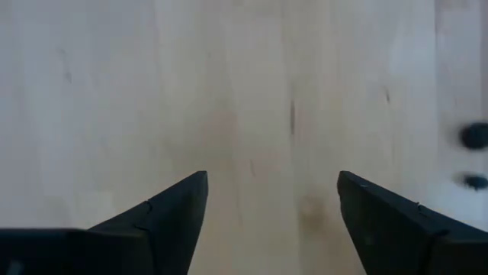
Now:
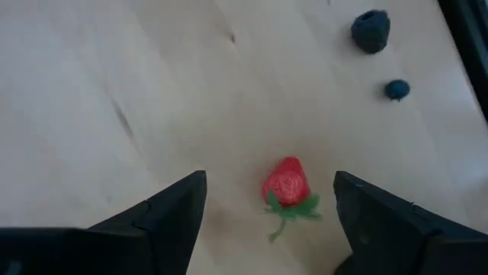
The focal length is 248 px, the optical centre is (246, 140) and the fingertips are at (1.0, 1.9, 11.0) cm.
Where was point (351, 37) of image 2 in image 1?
[460, 134]
